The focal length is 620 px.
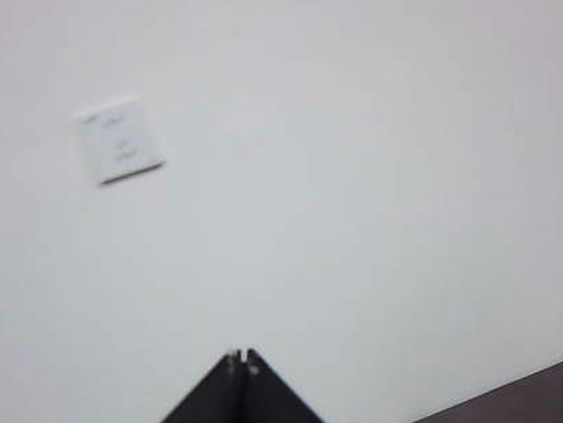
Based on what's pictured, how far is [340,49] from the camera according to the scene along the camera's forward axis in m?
0.869

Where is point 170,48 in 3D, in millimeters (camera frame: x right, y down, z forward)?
(-146, -214, 818)

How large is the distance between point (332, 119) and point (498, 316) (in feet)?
1.264

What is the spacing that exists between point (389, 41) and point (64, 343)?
604mm

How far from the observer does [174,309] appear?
82.3cm

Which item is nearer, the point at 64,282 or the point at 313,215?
the point at 64,282

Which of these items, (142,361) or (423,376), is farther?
(423,376)

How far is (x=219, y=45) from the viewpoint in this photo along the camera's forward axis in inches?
32.76

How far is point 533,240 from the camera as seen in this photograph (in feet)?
3.092

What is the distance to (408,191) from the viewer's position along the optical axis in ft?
2.931

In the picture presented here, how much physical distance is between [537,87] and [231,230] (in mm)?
493

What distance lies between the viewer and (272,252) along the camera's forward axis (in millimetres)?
851

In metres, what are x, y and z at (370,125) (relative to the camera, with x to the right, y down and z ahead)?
(0.124, -0.119, 0.880)

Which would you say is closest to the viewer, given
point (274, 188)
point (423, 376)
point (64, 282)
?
point (64, 282)

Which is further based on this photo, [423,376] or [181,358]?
[423,376]

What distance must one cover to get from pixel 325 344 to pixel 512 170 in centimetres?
37.2

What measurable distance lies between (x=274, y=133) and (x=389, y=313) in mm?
305

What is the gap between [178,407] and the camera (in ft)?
0.329

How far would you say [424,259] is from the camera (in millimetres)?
902

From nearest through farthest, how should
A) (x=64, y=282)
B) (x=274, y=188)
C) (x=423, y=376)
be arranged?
1. (x=64, y=282)
2. (x=274, y=188)
3. (x=423, y=376)

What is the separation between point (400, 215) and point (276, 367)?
27.8 cm

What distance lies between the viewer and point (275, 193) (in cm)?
85.2

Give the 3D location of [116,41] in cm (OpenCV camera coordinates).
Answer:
(-21.4, -22.0, 80.2)
